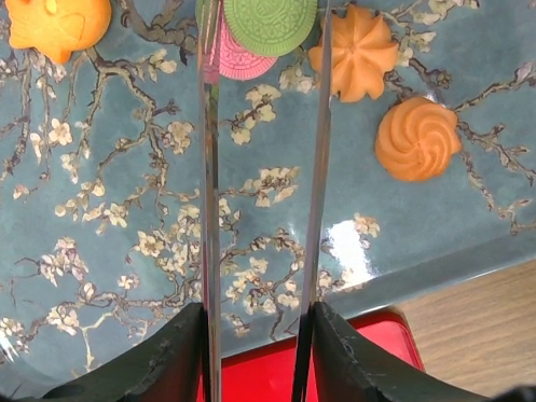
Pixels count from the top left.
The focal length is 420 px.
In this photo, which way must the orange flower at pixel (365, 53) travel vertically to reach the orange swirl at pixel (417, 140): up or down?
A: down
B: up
A: down
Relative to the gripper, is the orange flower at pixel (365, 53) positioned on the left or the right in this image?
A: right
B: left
A: right
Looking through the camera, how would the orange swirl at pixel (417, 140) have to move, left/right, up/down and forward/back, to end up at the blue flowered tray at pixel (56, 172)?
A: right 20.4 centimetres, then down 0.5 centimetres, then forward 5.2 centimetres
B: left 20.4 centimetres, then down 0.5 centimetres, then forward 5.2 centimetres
B: left 20.4 centimetres, then down 0.5 centimetres, then forward 5.2 centimetres
